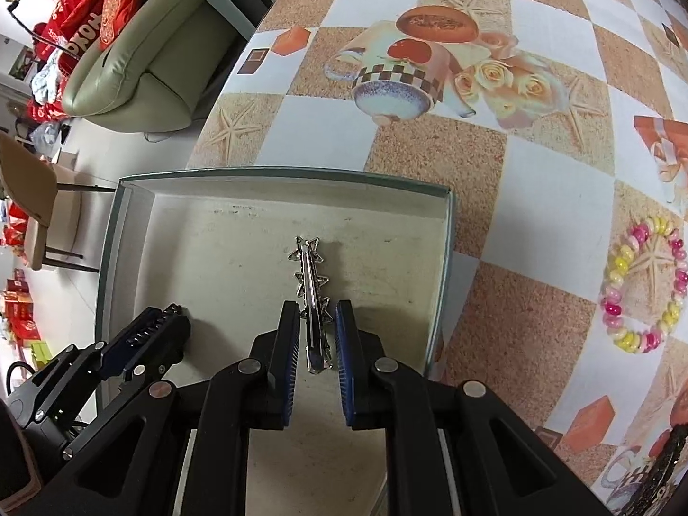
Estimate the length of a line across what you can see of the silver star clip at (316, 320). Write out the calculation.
Physical span ≈ 6.3 cm
Opposite edges: (302, 238), (325, 369)
Span in pixels = √((325 - 302)² + (369 - 238)²) = 133 px
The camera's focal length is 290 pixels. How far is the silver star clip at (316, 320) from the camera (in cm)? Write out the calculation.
Depth = focal length × physical span / span in pixels = 290 × 6.3 / 133 = 13.7 cm
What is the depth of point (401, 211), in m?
0.124
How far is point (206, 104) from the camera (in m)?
1.061
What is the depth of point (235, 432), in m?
0.051
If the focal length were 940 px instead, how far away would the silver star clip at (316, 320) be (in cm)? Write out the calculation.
Depth = focal length × physical span / span in pixels = 940 × 6.3 / 133 = 44.5 cm
